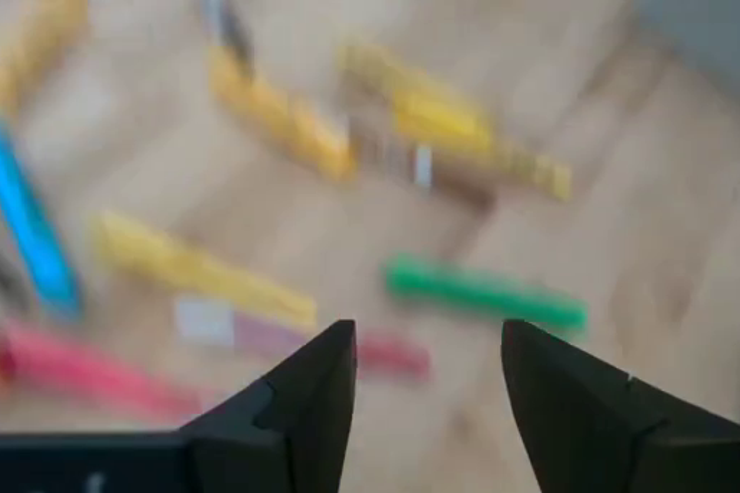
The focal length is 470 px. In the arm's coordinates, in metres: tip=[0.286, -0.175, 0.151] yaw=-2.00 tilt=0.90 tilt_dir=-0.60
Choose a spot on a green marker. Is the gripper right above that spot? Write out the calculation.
Green marker: at (467, 289)
Where the gripper would land: (347, 451)
Error right in the image ≈ 0.070 m
Error up in the image ≈ 0.096 m
Image right, in the arm's axes = (cos(yaw), sin(yaw)) = (cos(-2.00), sin(-2.00)) = (-0.416, -0.909)
Image up, in the arm's axes = (-sin(yaw), cos(yaw)) = (0.909, -0.416)
Move = error right · image right + error up · image up = 0.070 · (-0.416, -0.909) + 0.096 · (0.909, -0.416) = (0.058, -0.104) m
New position = tip + move = (0.286, -0.175) + (0.058, -0.104) = (0.344, -0.279) m
Length of the move = √(0.058² + (-0.104)²) = 0.119 m
Lined up (within 0.02 m)? 0.119 ≥ 0.02, so no
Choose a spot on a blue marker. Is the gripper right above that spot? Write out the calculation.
Blue marker: at (52, 275)
Where the gripper would land: (347, 451)
Error right in the image ≈ -0.163 m
Error up in the image ≈ 0.082 m
Image right, in the arm's axes = (cos(yaw), sin(yaw)) = (cos(-2.00), sin(-2.00)) = (-0.416, -0.909)
Image up, in the arm's axes = (-sin(yaw), cos(yaw)) = (0.909, -0.416)
Move = error right · image right + error up · image up = -0.163 · (-0.416, -0.909) + 0.082 · (0.909, -0.416) = (0.142, 0.114) m
New position = tip + move = (0.286, -0.175) + (0.142, 0.114) = (0.428, -0.061) m
Length of the move = √(0.142² + 0.114²) = 0.182 m
Lined up (within 0.02 m)? 0.182 ≥ 0.02, so no
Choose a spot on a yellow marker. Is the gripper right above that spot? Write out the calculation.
Yellow marker: at (138, 249)
Where the gripper would land: (347, 451)
Error right in the image ≈ -0.128 m
Error up in the image ≈ 0.106 m
Image right, in the arm's axes = (cos(yaw), sin(yaw)) = (cos(-2.00), sin(-2.00)) = (-0.416, -0.909)
Image up, in the arm's axes = (-sin(yaw), cos(yaw)) = (0.909, -0.416)
Move = error right · image right + error up · image up = -0.128 · (-0.416, -0.909) + 0.106 · (0.909, -0.416) = (0.150, 0.072) m
New position = tip + move = (0.286, -0.175) + (0.150, 0.072) = (0.436, -0.103) m
Length of the move = √(0.150² + 0.072²) = 0.166 m
Lined up (within 0.02 m)? 0.166 ≥ 0.02, so no
